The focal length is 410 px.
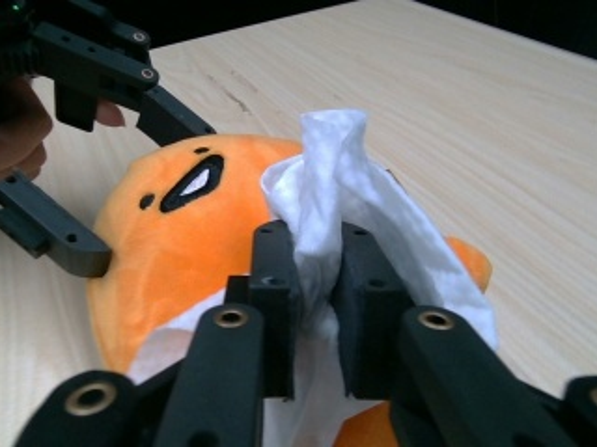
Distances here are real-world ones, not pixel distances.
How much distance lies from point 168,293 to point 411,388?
0.069m

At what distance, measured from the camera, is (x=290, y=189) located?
105 mm

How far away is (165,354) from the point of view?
0.087 meters

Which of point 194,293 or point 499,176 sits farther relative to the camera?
point 499,176

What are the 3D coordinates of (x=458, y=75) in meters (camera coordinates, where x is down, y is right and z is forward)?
(-0.144, 0.154, 0.405)

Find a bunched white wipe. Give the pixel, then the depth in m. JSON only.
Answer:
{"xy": [344, 187], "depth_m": 0.095}

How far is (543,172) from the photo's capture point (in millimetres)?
293

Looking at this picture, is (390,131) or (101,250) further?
(390,131)

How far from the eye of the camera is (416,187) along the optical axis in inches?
11.05

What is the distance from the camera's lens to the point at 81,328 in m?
0.199

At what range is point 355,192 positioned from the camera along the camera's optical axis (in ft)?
0.313

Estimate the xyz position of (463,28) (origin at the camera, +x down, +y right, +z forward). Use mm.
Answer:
(-235, 197, 501)

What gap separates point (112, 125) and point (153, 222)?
3.78 inches

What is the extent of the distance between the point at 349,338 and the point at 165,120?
130 millimetres

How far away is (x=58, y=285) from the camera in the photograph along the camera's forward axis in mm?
218

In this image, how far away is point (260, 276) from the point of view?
0.075 meters

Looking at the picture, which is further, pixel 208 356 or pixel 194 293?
pixel 194 293

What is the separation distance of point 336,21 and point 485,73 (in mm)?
214
